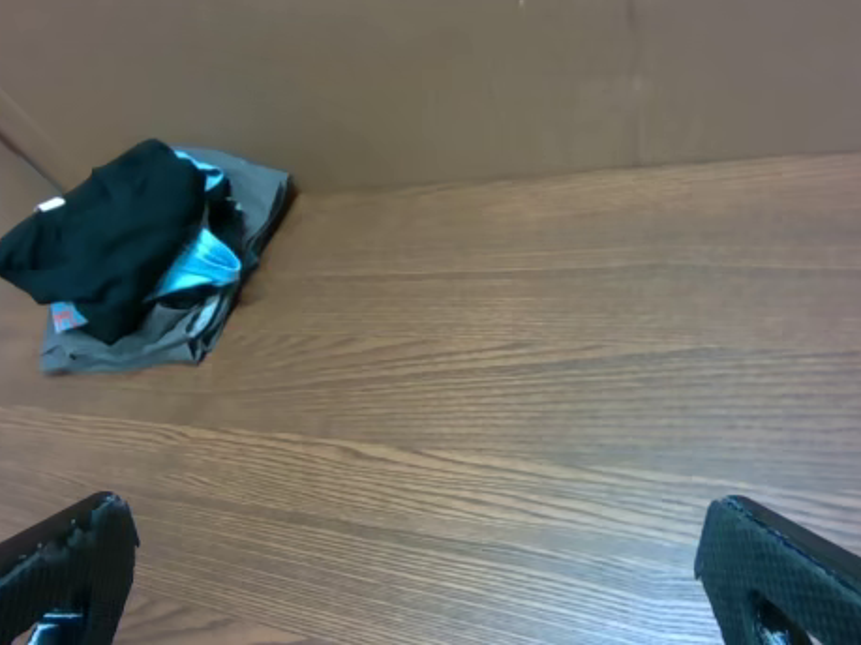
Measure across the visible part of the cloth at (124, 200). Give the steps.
Physical size ≈ 22.0 cm
Opposite edges: (54, 301), (163, 145)
Apparent size = √((163 − 54)² + (301 − 145)²) = 190 px
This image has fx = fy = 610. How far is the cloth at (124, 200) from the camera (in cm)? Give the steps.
Depth = focal length × physical size ÷ apparent size = 610 × 22.0 ÷ 190 = 70.6 cm
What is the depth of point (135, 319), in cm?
67.6
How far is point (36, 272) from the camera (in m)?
0.67
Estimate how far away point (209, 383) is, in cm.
67.2
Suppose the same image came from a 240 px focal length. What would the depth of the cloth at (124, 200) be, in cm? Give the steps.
Depth = focal length × physical size ÷ apparent size = 240 × 22.0 ÷ 190 = 27.8 cm
